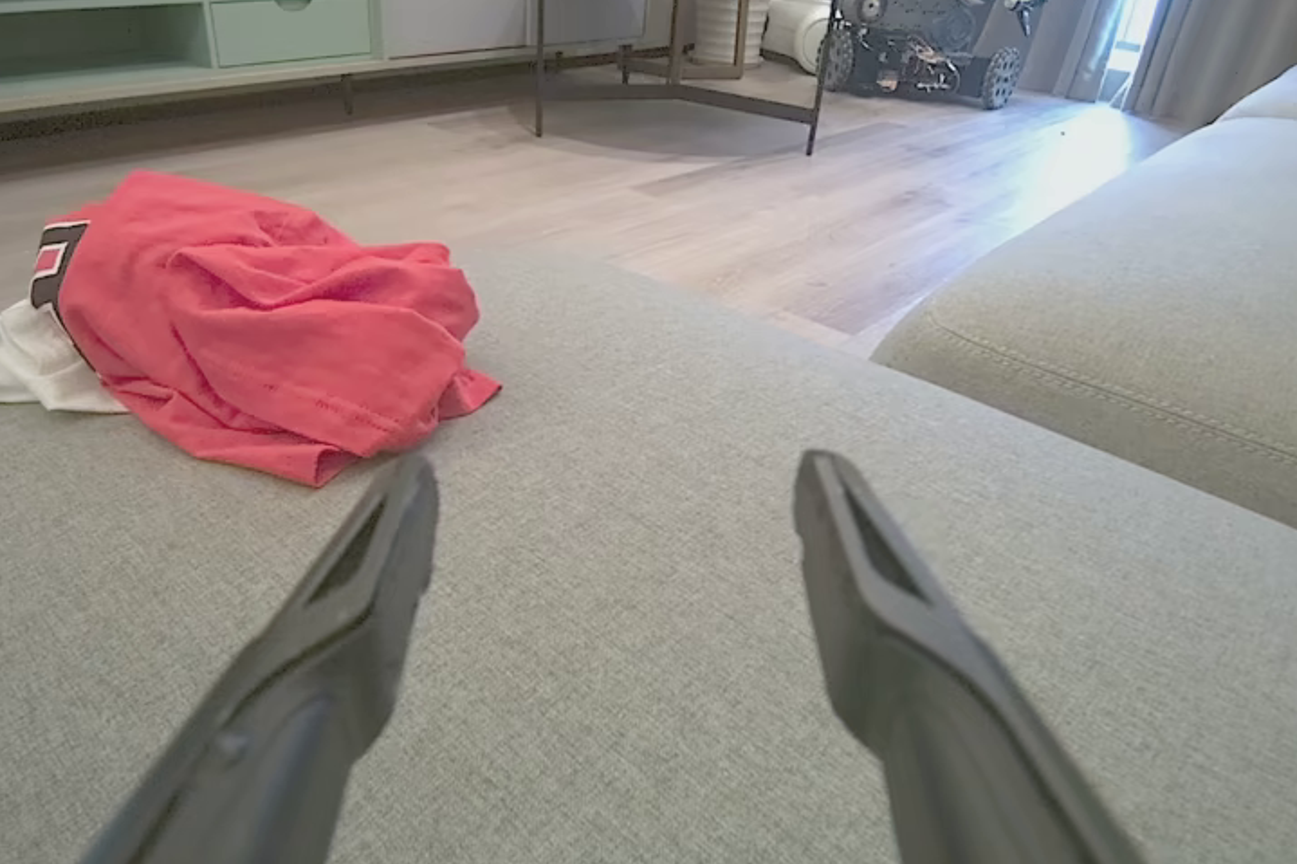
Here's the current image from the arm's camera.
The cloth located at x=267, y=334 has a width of 8 inches.
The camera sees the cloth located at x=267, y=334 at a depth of 13 inches.
